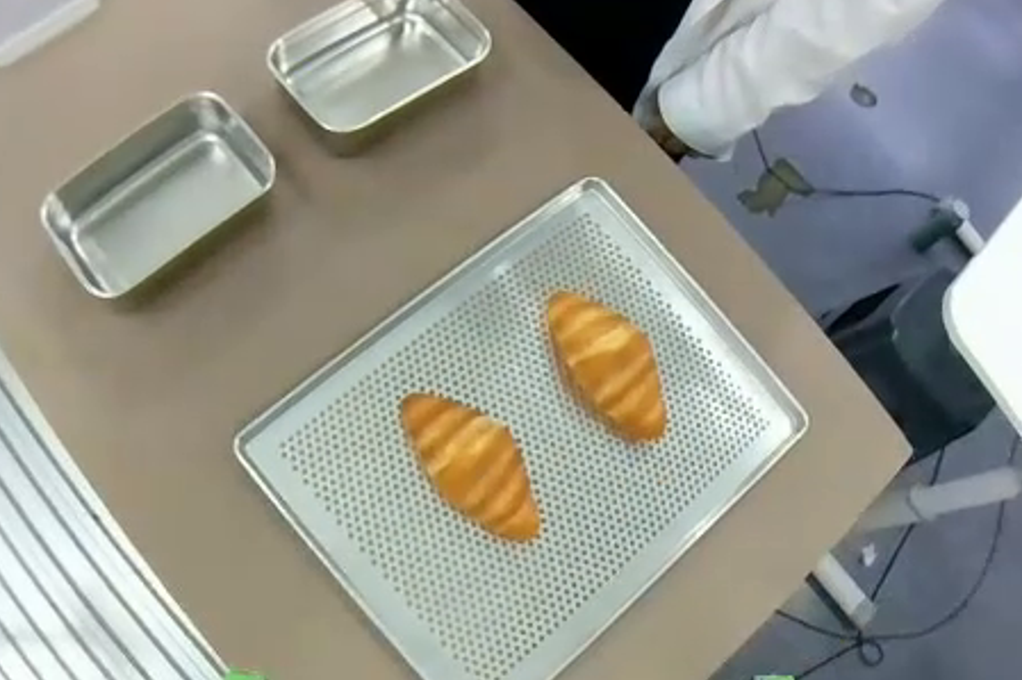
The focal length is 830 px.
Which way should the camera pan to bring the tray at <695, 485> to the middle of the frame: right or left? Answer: right
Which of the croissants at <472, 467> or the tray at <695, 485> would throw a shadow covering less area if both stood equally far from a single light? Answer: the croissants
